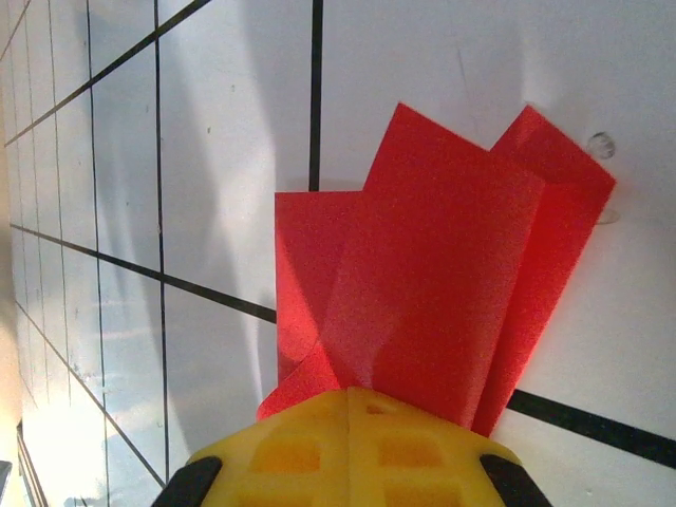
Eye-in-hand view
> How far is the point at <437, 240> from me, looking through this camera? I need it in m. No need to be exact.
about 0.07 meters
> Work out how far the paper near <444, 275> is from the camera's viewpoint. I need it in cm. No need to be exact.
about 7 centimeters
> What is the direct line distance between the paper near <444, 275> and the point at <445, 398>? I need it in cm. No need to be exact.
about 2 centimeters
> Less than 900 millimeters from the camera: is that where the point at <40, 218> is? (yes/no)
yes
